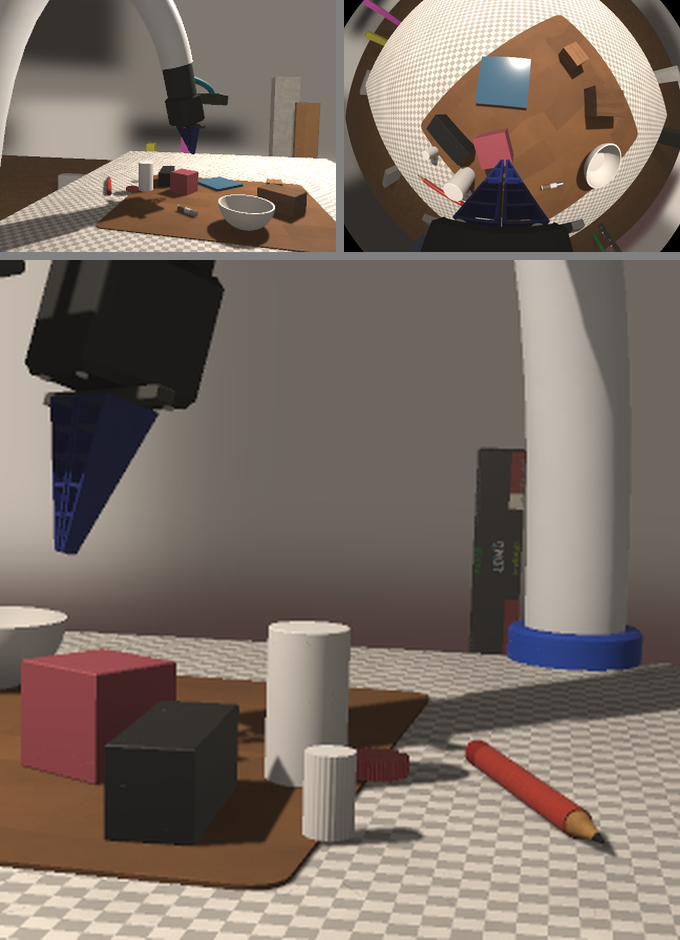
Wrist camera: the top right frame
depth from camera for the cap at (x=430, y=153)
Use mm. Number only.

188

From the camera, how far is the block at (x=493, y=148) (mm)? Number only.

161

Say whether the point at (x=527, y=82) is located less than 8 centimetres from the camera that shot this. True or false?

False.

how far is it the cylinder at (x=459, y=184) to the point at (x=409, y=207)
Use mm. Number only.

2567

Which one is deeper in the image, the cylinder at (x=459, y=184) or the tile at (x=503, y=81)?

tile

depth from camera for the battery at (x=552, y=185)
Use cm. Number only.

20.5

